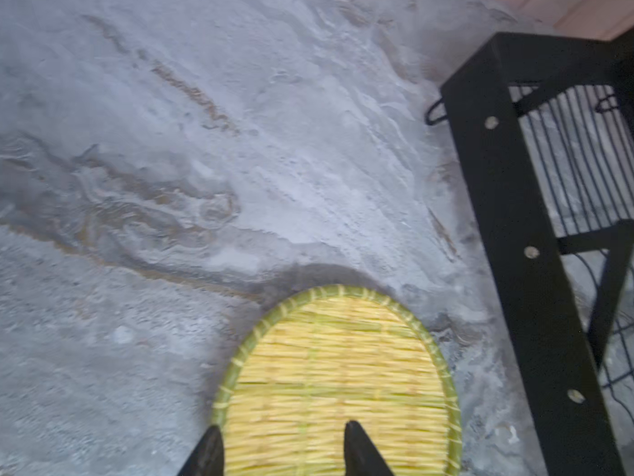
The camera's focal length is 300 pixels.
- Judging by the image, which way, down or up, should the yellow ribbed plate at [338, 358] go to reach the black bar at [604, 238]?
- Up.
- OK, so which way does the black bar need to be slid to line up with the gripper, left or right in this view?
- Left.
- If the black bar were picked up and set down at the yellow ribbed plate at [338, 358], which way would it have moved across the image: left or right?
- Left.
- Is 50 mm of forward travel too little to carry the fingertips to the point where they line up with the black bar?
- Yes.
